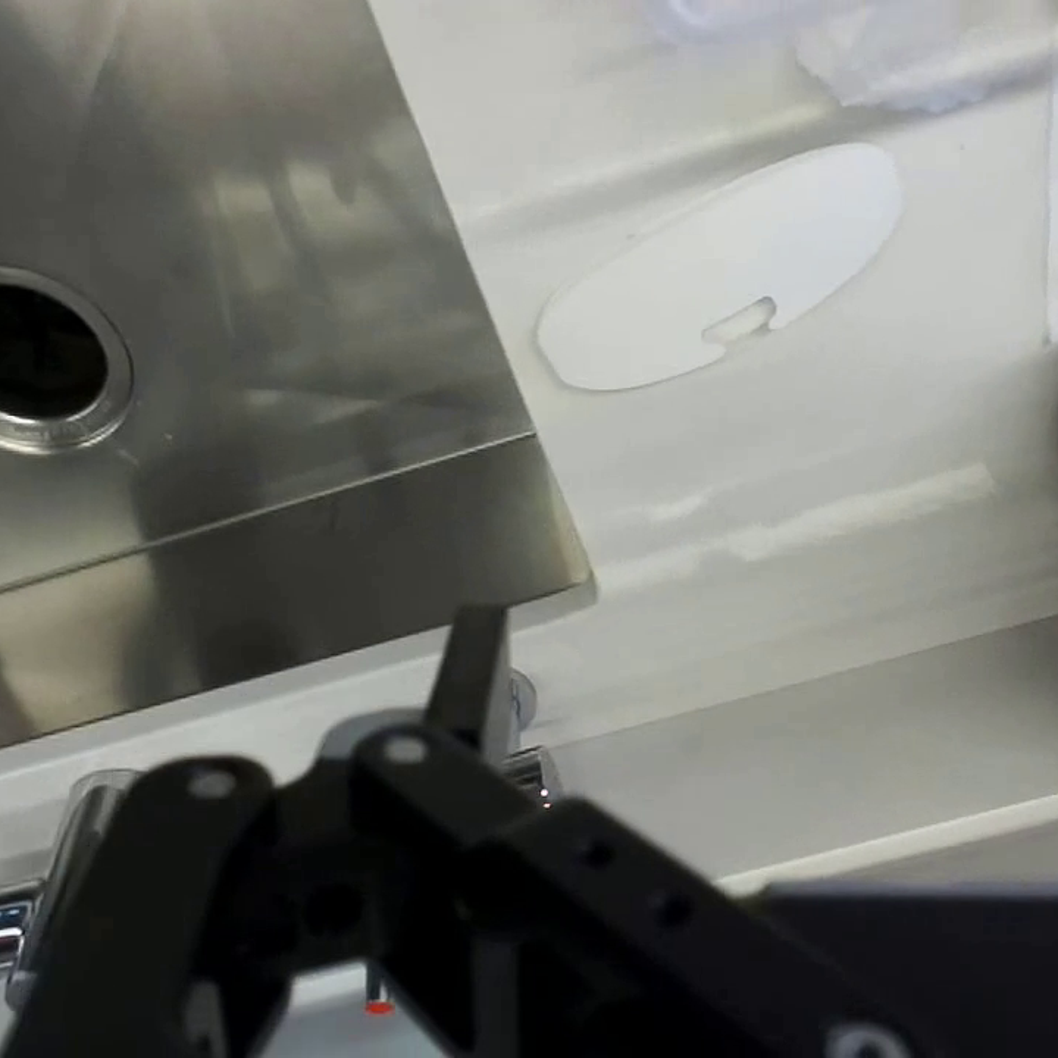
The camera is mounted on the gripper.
Depth to the white oval paper located at x=716, y=265, please.
[A] 66.1 cm [B] 41.2 cm
Answer: B
wondering how long the white oval paper located at x=716, y=265 is
[A] 4.0 cm [B] 9.7 cm [C] 14.9 cm [D] 6.3 cm
Answer: C
